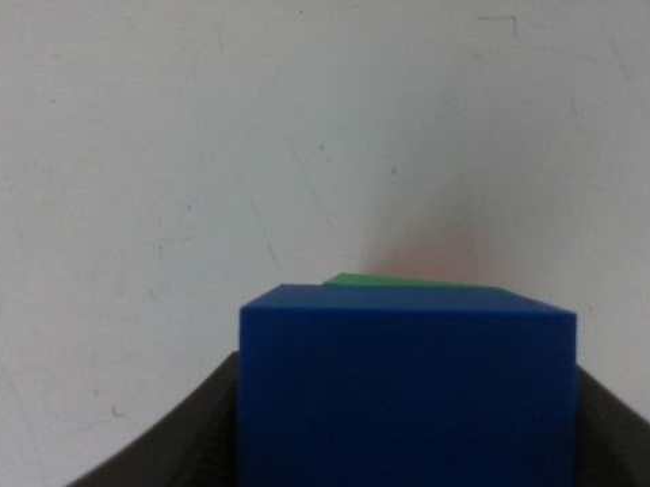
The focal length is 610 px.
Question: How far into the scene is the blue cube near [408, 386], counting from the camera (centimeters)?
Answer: 8.9cm

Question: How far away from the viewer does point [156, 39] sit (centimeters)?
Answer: 24.7cm

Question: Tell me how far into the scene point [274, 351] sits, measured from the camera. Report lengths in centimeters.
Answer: 9.2cm

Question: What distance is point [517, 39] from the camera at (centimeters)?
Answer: 24.0cm

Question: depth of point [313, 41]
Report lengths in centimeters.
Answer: 24.4cm

